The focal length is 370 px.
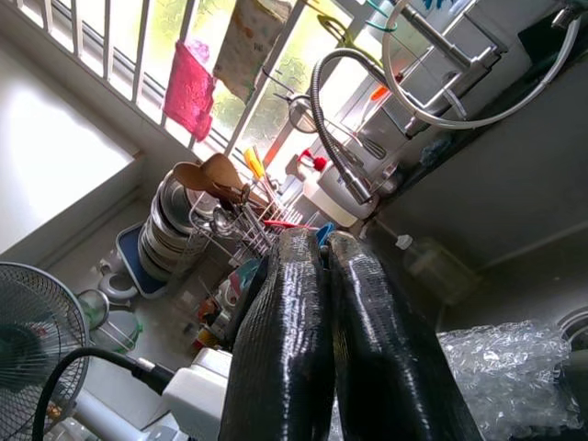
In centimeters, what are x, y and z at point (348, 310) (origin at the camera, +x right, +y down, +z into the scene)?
(1.0, 1.7, 6.5)

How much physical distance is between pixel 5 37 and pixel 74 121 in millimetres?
347

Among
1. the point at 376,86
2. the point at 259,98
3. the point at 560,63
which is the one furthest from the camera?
the point at 259,98

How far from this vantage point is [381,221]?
74.6cm

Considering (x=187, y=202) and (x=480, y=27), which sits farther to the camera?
(x=187, y=202)

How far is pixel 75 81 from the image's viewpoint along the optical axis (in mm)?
1105

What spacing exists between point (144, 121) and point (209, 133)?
20.5 cm

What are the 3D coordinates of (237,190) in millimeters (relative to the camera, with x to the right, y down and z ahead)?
(-128, -51, 841)

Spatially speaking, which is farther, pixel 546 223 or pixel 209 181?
pixel 209 181

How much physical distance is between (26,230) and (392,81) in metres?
0.93

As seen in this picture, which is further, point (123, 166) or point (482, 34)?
point (123, 166)

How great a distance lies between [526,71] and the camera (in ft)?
1.66

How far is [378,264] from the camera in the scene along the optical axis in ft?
0.24

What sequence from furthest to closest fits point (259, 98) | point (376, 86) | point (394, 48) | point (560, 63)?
point (259, 98), point (376, 86), point (394, 48), point (560, 63)

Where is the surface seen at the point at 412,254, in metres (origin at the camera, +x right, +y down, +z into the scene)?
(0.228, 0.080, 0.693)

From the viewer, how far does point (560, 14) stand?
329 millimetres

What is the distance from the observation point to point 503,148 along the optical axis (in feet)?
1.79

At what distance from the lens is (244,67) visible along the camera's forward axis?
30.72 inches

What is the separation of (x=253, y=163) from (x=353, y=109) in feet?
0.87

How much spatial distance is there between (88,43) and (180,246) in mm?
653

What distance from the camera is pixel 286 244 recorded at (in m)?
0.08

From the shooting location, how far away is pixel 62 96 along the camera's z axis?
1.12m

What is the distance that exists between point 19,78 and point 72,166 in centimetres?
32.3
